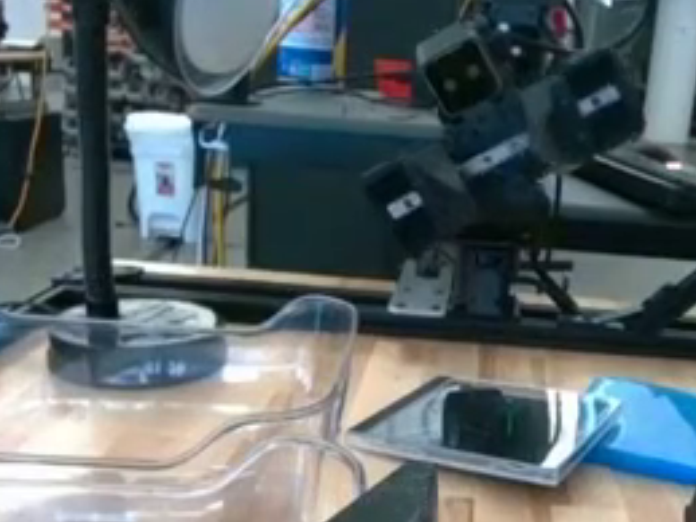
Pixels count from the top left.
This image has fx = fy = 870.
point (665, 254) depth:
78.1 cm
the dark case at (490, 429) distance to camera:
47.7 cm
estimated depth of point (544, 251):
78.1 cm
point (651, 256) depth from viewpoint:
78.4 cm
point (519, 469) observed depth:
42.8 cm
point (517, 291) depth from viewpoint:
71.5 cm
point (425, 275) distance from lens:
71.3 cm
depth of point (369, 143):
103.0 cm
